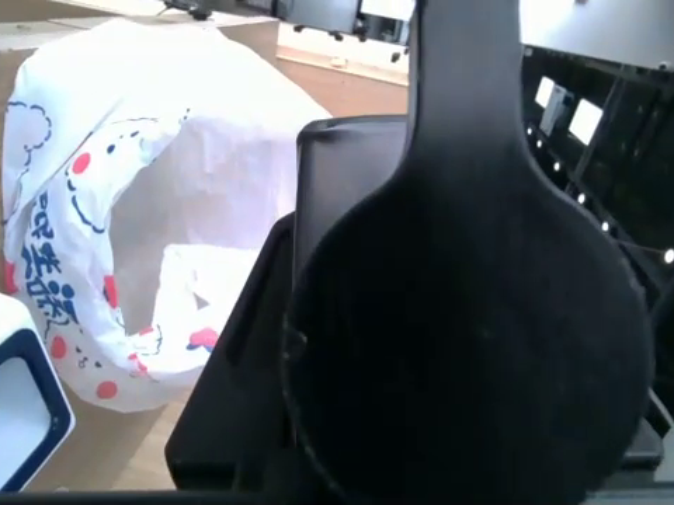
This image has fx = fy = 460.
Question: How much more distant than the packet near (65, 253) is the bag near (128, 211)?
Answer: The bag near (128, 211) sits deeper in the scene than the packet near (65, 253), by 6.3 inches.

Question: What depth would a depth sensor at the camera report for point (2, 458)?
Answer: The depth of point (2, 458) is 9.9 inches.

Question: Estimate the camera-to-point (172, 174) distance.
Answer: The distance from the camera to point (172, 174) is 18.3 inches.

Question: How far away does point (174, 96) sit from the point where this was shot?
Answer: Relative to the camera, point (174, 96) sits at a depth of 11.8 inches.

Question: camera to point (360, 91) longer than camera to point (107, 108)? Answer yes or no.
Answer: yes

